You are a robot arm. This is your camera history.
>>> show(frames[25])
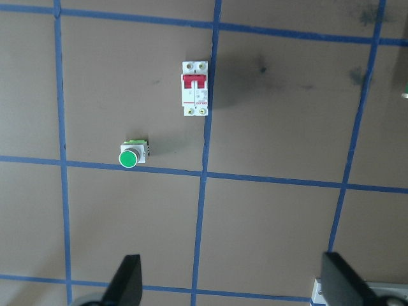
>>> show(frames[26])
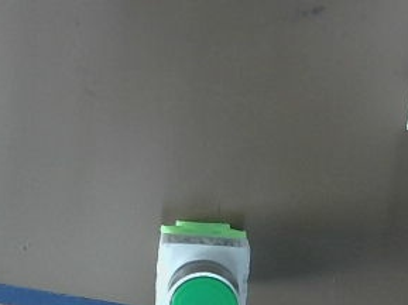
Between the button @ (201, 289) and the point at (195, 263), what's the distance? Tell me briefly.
Around 1.5cm, point to point.
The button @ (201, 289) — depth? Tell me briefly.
23.0cm.
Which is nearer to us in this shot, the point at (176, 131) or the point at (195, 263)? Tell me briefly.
The point at (195, 263), I think.
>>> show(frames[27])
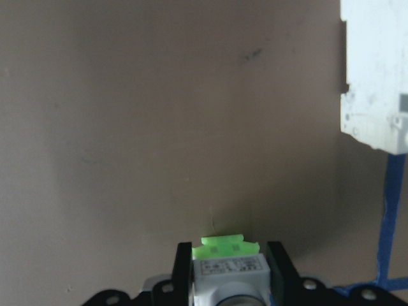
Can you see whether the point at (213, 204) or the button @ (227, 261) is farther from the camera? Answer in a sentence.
It would be the point at (213, 204).
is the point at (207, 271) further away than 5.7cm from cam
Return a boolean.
true
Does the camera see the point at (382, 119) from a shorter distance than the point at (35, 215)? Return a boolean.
true
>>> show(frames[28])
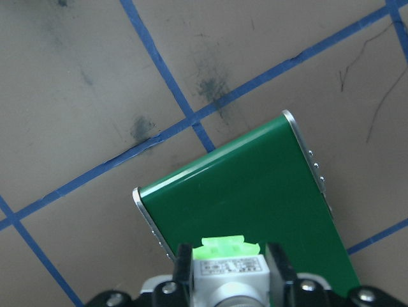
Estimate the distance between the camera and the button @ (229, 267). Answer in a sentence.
I'd estimate 13.5cm.
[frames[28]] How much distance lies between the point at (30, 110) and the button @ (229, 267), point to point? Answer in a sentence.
That's roughly 28.1cm.
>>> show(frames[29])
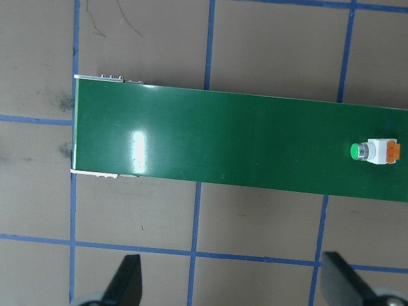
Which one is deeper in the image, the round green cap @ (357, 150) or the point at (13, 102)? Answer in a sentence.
My answer is the point at (13, 102).
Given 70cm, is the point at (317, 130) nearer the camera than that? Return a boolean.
true
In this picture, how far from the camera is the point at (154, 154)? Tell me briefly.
Approximately 47.9cm.
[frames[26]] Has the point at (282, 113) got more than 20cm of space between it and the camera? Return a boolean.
true
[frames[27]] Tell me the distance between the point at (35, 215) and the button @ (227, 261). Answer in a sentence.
I get 10.1cm.
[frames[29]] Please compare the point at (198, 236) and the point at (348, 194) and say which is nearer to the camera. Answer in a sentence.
That's the point at (348, 194).
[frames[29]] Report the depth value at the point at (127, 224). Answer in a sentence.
The depth is 56.9cm.
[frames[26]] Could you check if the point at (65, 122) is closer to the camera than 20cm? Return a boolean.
false
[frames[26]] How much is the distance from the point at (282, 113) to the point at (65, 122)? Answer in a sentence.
It's about 9.3cm.
